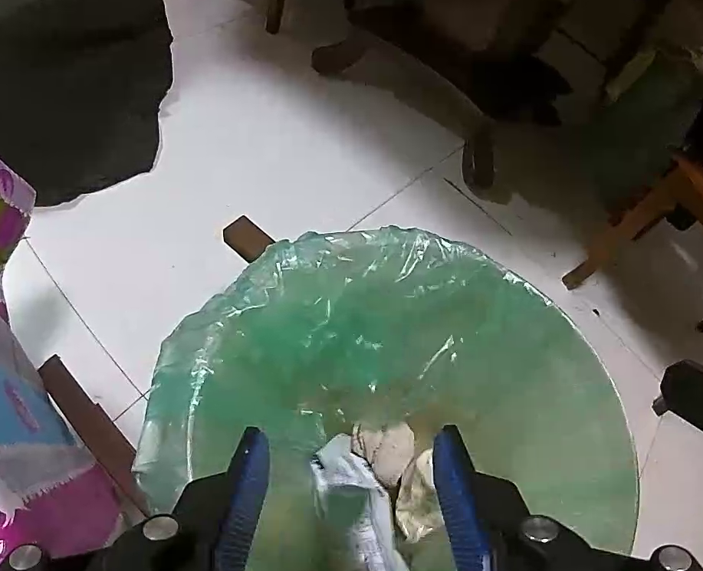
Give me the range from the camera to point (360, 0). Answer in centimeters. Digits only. 141.8
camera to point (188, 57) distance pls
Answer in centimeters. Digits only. 110.4
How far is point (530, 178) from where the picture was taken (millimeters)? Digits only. 1153
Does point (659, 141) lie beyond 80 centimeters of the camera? Yep
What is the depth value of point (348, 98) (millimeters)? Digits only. 1137
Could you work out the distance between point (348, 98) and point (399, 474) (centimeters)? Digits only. 102.0
